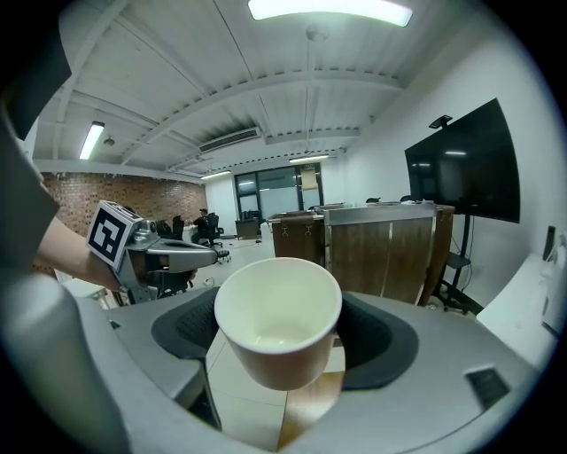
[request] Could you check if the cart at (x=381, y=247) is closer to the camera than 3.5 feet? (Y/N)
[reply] Y
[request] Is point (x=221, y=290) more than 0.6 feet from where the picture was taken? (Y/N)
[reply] N
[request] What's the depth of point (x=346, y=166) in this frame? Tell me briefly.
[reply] About 13.3 feet from the camera.
